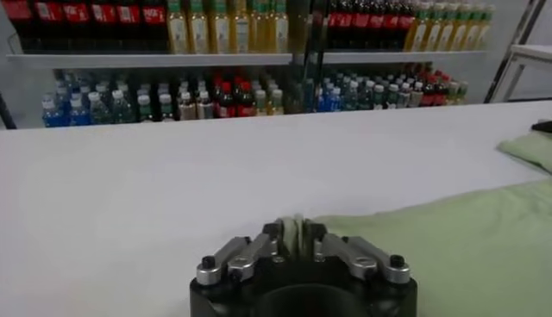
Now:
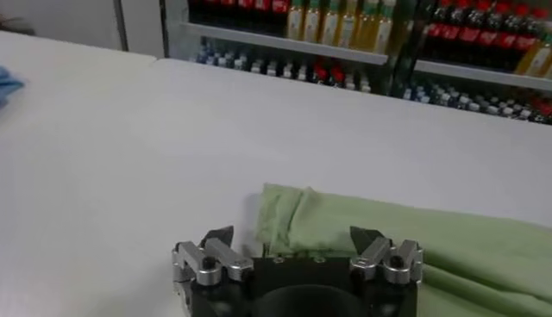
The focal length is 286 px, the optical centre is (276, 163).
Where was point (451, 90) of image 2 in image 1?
[355, 75]
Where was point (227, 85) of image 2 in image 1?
[126, 163]
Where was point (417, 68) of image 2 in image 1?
[324, 62]
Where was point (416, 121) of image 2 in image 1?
[403, 141]
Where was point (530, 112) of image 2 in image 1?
[421, 83]
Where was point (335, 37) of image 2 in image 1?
[231, 43]
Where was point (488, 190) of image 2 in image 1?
out of view
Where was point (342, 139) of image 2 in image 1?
[354, 212]
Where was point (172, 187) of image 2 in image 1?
out of view
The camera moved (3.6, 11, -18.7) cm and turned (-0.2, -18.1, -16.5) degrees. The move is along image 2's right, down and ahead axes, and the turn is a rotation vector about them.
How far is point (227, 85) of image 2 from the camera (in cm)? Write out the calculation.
In image 1: (126, 163)
Lens distortion: small
Corrected for the turn = (126, 163) rotated by (0.2, 18.1, 16.5) degrees = (232, 136)
Parallax in y = 136 - 85 = 51 px
Pixels from centre = 136 - 163 = -27 px
Depth = (focal length * move down - pixels from centre * move ahead) / parallax = (286 * 11 - (-27) * (-18.7)) / 51 = (3146 - 504.9) / 51 = 2641.1 / 51 = 51.8 cm
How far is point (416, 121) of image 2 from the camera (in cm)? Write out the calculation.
In image 1: (403, 141)
Lens distortion: small
Corrected for the turn = (403, 141) rotated by (0.2, 18.1, 16.5) degrees = (534, 195)
Parallax in x = 534 - 416 = 118 px
Pixels from centre = 534 - 276 = 258 px
Depth = (focal length * move right - pixels from centre * move ahead) / parallax = (286 * 3.6 - 258 * (-18.7)) / 118 = (1029.6 - (-4824.6)) / 118 = 5854.2 / 118 = 49.6 cm
